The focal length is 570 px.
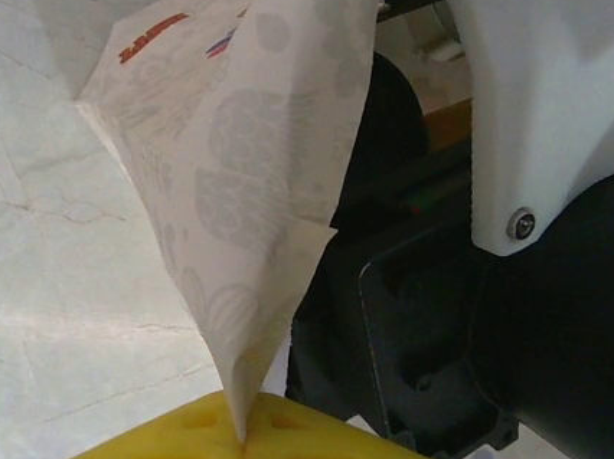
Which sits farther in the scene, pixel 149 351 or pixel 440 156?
pixel 149 351

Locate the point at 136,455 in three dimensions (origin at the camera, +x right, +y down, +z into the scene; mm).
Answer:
(-21, 28, 69)

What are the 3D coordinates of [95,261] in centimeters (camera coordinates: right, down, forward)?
(-11.6, 1.8, 30.1)

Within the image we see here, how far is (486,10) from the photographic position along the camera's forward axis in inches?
3.68

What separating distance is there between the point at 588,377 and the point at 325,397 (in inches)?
2.22

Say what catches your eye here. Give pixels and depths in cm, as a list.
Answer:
- paper bag (247,151): 8.1 cm

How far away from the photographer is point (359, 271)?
0.103 meters

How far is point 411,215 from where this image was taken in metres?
0.114

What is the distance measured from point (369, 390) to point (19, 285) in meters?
0.233

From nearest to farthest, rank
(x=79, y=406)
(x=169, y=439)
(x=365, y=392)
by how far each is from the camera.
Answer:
(x=169, y=439) → (x=365, y=392) → (x=79, y=406)

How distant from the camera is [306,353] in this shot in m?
0.127

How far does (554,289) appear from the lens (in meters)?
0.106

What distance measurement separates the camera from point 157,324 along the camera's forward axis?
33.1 centimetres

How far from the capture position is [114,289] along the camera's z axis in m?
0.311

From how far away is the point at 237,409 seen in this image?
0.263 ft

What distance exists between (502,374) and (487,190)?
3.8 centimetres

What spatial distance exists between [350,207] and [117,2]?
21.8cm

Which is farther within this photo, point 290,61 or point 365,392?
point 365,392
